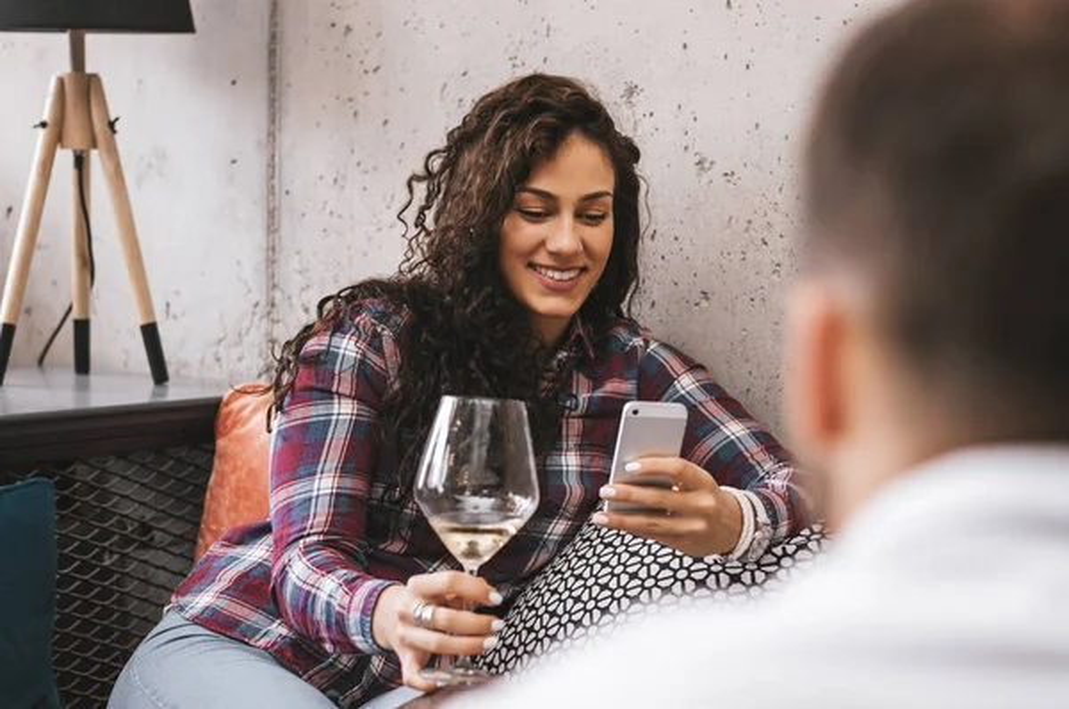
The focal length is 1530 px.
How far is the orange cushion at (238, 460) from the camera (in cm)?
250.6
